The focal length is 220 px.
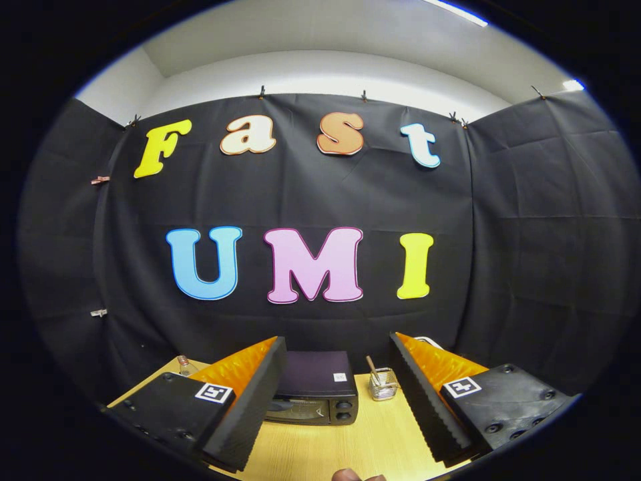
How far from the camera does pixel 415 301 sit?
0.85m

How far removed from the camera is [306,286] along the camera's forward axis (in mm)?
817

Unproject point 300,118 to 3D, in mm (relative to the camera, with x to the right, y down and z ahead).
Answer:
(-110, -675, 902)

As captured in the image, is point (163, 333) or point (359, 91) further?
point (359, 91)

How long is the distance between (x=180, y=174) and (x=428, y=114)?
138.8 cm

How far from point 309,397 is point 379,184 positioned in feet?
2.98

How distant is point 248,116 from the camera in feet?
2.91

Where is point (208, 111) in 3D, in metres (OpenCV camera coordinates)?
(-0.625, -0.808, 0.872)

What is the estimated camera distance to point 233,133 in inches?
34.41

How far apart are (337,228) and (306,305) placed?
0.36 m

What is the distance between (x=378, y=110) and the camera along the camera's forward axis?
37.31 inches

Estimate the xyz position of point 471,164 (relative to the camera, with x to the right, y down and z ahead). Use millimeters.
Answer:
(853, -518, 974)

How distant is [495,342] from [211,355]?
1.38m

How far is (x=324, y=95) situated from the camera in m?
0.92

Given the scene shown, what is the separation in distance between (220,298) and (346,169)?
81.5 cm

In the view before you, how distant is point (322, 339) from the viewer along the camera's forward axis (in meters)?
0.80

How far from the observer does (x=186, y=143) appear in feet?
2.78

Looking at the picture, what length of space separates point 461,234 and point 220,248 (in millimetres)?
1083

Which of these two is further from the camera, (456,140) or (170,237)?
(456,140)

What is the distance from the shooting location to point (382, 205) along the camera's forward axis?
0.88 meters
